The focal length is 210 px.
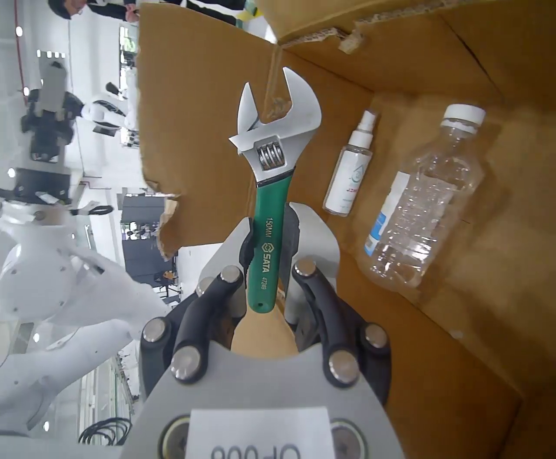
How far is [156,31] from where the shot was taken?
0.146 metres

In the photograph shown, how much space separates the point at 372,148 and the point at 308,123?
202 millimetres

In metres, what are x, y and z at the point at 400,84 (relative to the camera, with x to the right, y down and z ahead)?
(0.135, -0.143, 0.200)

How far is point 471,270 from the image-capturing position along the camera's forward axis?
0.186m

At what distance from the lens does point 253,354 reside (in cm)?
18.8

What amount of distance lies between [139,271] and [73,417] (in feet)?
10.290

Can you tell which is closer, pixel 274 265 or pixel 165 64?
pixel 274 265

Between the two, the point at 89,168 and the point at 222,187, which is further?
the point at 89,168

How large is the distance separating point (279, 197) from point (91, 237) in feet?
20.728

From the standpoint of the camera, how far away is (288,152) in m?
0.111

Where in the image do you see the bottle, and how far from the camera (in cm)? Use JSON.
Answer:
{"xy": [423, 204], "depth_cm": 18.4}

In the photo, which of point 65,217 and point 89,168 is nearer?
point 65,217

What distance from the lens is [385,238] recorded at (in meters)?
0.206

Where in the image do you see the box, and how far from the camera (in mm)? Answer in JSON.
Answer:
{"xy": [457, 338], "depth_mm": 197}

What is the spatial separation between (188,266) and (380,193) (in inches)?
205.04

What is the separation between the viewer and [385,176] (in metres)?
0.255

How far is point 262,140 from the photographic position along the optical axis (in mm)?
110

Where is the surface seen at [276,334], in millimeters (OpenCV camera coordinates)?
(7, 102, 191)

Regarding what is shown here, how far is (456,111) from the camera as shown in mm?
155
